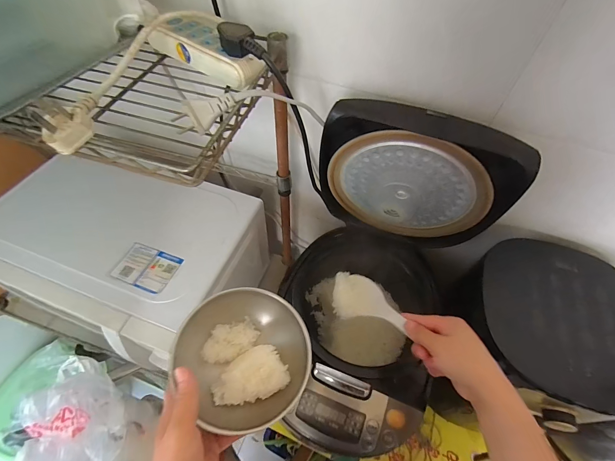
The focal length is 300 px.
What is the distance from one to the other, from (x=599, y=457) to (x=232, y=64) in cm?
76.7

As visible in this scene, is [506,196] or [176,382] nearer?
[176,382]

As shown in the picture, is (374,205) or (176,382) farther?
(374,205)

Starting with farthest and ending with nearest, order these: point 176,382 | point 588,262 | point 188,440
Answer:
1. point 588,262
2. point 176,382
3. point 188,440

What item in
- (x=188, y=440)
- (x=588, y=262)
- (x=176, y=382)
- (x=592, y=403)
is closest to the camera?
(x=188, y=440)

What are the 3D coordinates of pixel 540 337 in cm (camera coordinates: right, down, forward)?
(29.8, 13.7, 38.0)

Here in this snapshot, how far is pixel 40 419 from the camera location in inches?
18.95

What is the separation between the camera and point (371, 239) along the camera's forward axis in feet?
1.906

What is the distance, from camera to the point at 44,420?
0.479 metres

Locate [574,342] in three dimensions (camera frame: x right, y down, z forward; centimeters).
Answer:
(33.9, 14.2, 37.6)

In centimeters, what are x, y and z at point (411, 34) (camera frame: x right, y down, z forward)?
(12.3, -23.1, 35.5)

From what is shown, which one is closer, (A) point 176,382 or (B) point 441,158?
(A) point 176,382

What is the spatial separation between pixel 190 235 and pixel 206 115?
281 mm

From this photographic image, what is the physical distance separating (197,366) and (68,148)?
0.816 ft

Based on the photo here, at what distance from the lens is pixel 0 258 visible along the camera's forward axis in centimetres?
48.0

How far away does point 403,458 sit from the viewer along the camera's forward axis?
0.535 meters

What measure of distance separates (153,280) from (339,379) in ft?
1.024

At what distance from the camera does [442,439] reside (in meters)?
0.552

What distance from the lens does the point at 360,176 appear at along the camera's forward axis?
465mm

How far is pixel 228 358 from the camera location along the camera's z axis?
0.351 metres

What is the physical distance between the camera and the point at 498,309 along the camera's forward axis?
39.9 cm

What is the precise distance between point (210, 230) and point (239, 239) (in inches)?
2.10

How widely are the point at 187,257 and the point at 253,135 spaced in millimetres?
287
